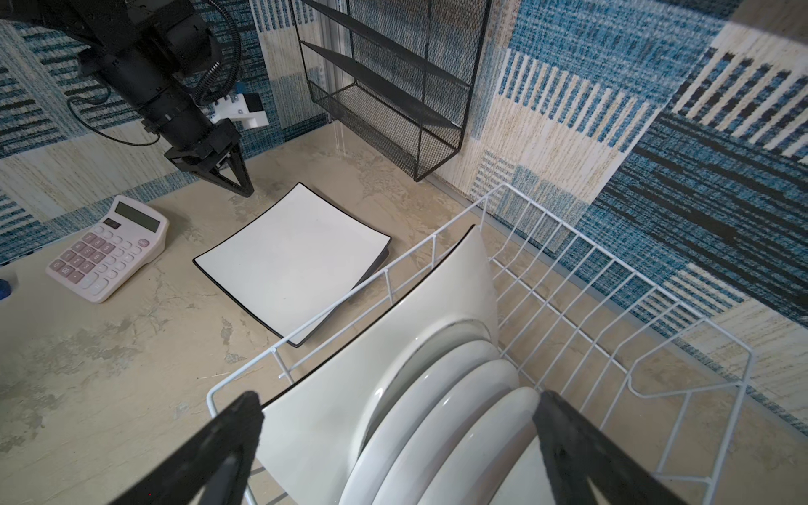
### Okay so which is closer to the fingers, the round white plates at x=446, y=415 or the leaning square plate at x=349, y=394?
Of the round white plates at x=446, y=415 and the leaning square plate at x=349, y=394, the fingers are closer to the leaning square plate.

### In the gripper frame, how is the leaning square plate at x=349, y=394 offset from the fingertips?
Measured from the fingertips in the gripper's own frame, the leaning square plate at x=349, y=394 lies 0.029 m left, 0.067 m down and 0.058 m forward.

